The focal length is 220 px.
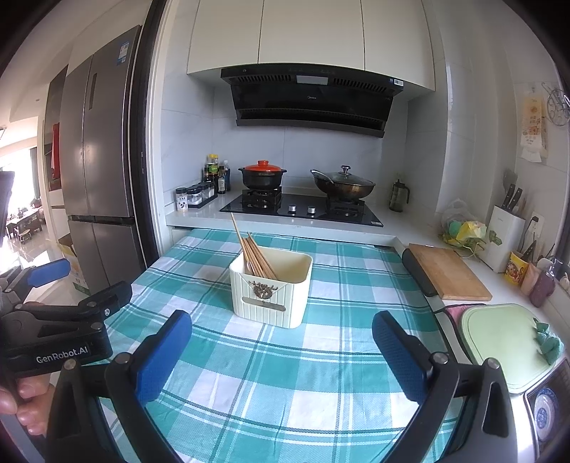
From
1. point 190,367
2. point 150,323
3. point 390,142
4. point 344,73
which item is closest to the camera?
point 190,367

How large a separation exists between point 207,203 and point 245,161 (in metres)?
0.423

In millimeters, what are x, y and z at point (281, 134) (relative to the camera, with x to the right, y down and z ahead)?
(3, -692, 1239)

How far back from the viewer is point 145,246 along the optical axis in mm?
935

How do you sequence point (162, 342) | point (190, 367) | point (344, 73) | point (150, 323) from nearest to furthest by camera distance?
point (162, 342)
point (190, 367)
point (150, 323)
point (344, 73)

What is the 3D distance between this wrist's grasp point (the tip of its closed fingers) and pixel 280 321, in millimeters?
347

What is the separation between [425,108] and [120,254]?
1.871 meters

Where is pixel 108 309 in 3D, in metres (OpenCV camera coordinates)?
(-0.114, 0.042, 0.107)

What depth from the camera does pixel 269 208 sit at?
1047 mm

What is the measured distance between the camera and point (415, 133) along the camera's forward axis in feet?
3.195

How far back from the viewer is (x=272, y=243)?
2.722 ft

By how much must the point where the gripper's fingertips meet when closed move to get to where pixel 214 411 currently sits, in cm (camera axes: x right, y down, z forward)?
(-10.8, 23.2, 13.9)

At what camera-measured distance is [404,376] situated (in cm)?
7.5

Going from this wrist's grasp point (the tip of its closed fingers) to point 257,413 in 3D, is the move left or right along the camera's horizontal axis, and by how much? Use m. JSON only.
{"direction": "left", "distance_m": 0.039}

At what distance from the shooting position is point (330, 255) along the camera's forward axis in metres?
0.766

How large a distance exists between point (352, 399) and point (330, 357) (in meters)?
0.103

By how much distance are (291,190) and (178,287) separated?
101.0 cm

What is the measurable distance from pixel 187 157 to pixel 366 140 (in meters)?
1.059

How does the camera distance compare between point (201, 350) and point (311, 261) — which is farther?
point (311, 261)

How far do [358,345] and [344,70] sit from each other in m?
1.073

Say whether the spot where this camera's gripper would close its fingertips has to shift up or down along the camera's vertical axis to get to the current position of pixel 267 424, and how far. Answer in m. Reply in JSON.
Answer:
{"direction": "down", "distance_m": 0.241}

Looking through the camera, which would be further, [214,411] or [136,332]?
[136,332]

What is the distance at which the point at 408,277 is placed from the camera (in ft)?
2.131

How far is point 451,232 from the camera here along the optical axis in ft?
2.404

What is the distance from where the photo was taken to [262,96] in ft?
3.264

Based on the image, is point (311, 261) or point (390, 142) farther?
point (390, 142)

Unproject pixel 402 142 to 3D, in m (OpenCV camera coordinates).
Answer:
(0.772, -0.660, 1.134)
